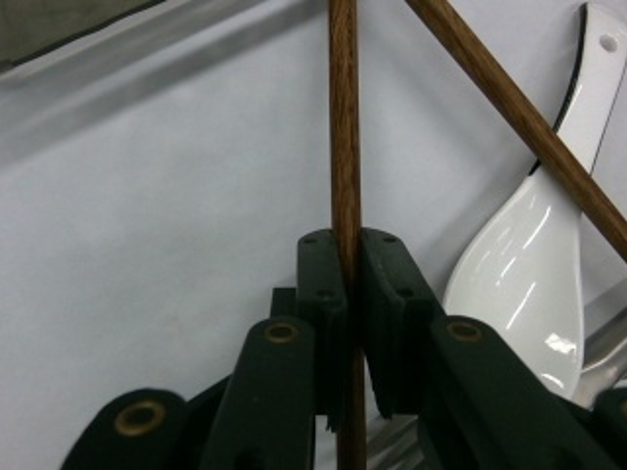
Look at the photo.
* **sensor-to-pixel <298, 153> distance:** 5 inches.
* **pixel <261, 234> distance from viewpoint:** 5 inches.
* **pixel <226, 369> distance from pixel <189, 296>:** 1 inch.
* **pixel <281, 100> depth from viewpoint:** 5 inches.
